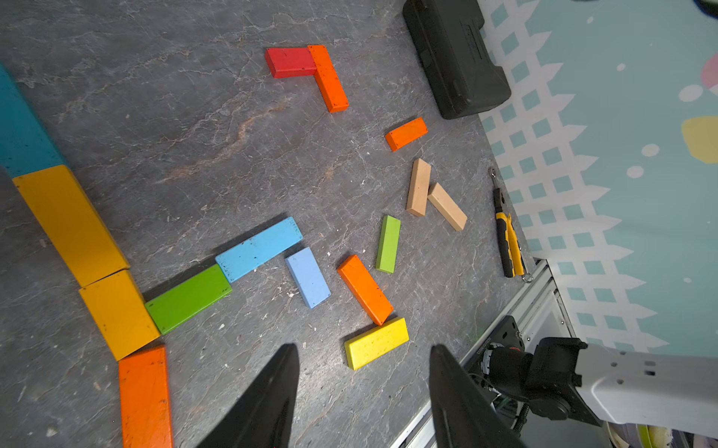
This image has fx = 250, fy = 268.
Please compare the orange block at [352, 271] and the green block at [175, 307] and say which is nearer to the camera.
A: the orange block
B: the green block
B
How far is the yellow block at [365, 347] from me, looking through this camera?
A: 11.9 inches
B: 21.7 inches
A
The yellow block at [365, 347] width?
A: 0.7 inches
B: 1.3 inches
B
